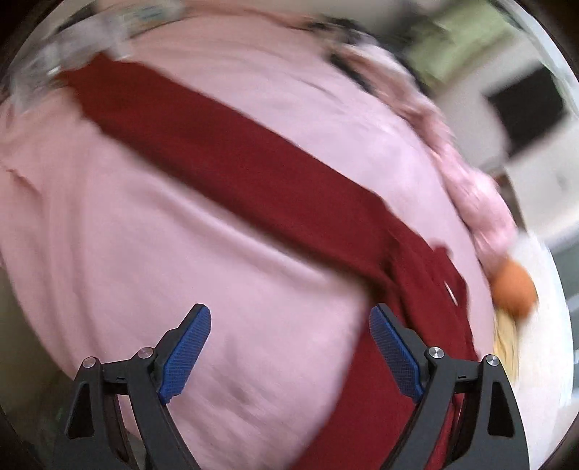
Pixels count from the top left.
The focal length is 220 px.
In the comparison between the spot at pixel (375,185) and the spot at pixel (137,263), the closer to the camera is the spot at pixel (137,263).
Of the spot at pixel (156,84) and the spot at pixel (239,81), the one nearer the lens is the spot at pixel (156,84).
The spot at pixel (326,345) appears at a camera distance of 17.7 cm.
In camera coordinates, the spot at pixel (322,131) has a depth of 30.8 cm.
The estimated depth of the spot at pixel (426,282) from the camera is 29.8 cm.
